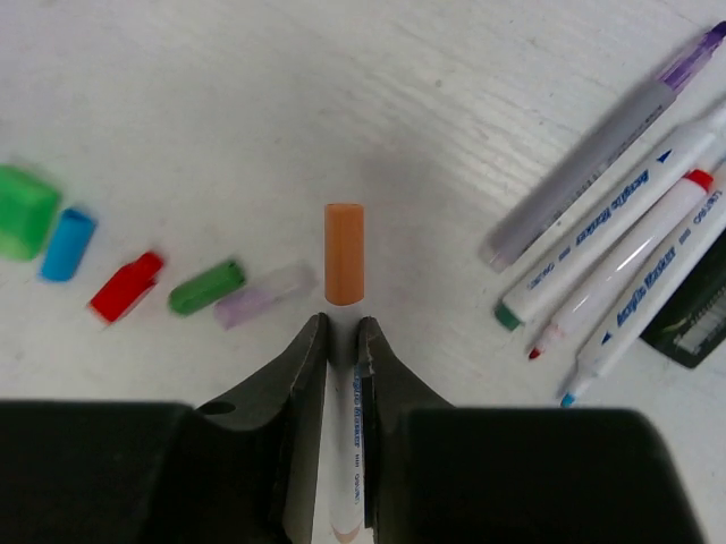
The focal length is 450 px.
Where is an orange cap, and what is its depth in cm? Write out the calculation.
Location: (344, 218)
Edge pixels: (344, 204), (344, 305)
Size in the image = 305 - 204 = 101 px
True size ≈ 3.1 cm
Distance from the camera = focal length × true size / size in the image = 450 × 3.1 / 101 = 13.8 cm
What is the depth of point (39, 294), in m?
0.196
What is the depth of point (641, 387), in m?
0.178
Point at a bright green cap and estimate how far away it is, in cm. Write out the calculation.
Location: (28, 201)
Edge pixels: (30, 175), (30, 258)
Size in the image = 258 - 175 = 83 px
True size ≈ 3.4 cm
Distance from the camera = focal length × true size / size in the image = 450 × 3.4 / 83 = 18.4 cm
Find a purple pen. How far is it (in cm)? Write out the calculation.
Location: (535, 214)
Edge pixels: (594, 129), (620, 155)
Size in the image = √((620 - 594)² + (155 - 129)²) = 37 px
True size ≈ 1.3 cm
Distance from the camera = focal length × true size / size in the image = 450 × 1.3 / 37 = 15.8 cm
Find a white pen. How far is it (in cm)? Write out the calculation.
Location: (585, 306)
Edge pixels: (550, 346), (705, 172)
Size in the image = √((705 - 550)² + (346 - 172)²) = 233 px
True size ≈ 8.0 cm
Distance from the camera = focal length × true size / size in the image = 450 × 8.0 / 233 = 15.5 cm
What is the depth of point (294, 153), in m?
0.169
